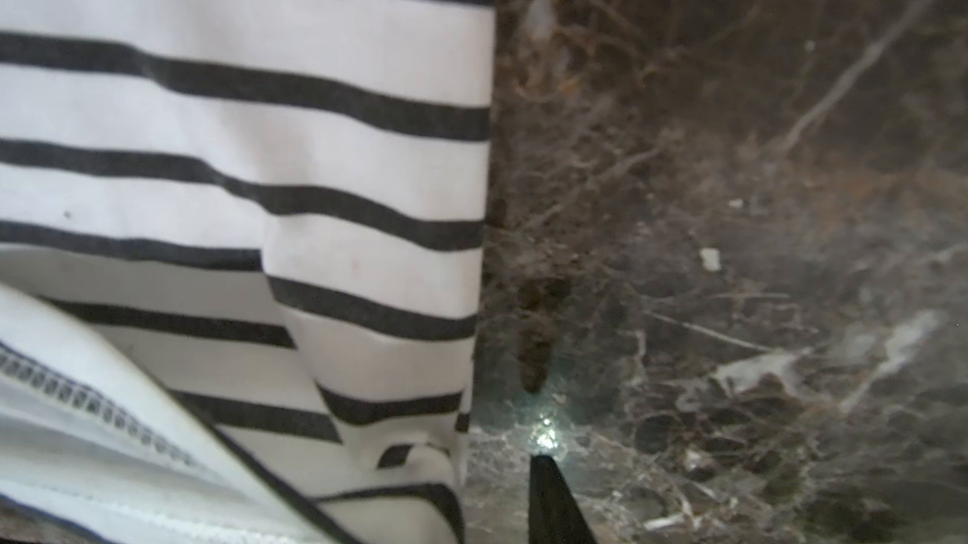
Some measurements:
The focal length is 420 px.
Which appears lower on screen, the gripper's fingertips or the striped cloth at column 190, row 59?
The gripper's fingertips.
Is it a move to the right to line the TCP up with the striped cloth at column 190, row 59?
Nope.
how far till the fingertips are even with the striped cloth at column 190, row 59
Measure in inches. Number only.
0.4
